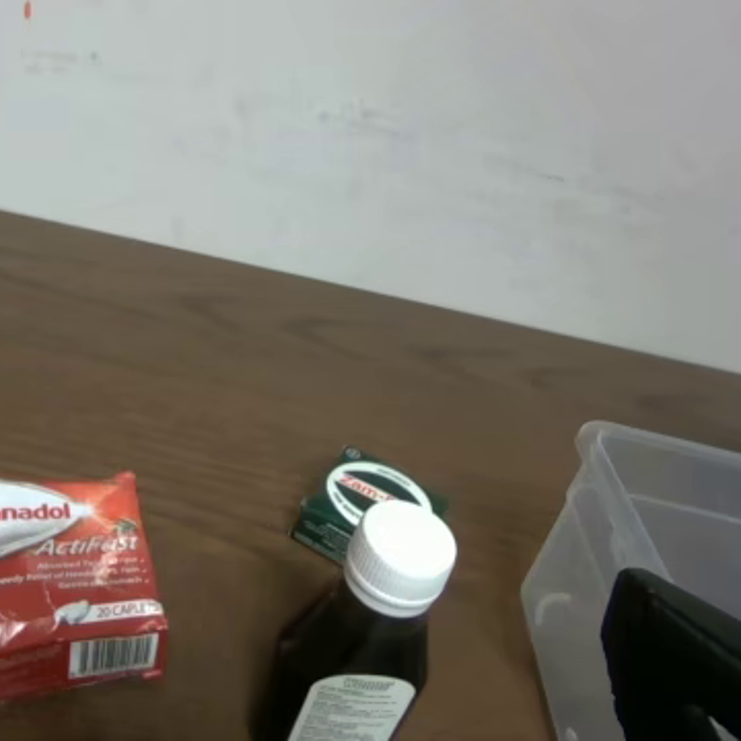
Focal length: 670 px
What lateral offset separates the white cap at (402, 544) from the gripper's fingertips?
Answer:
3.8cm to the right.
How far is the small green box at (365, 482) displaced sideways from the gripper fingers?
Answer:
4.8cm to the right.
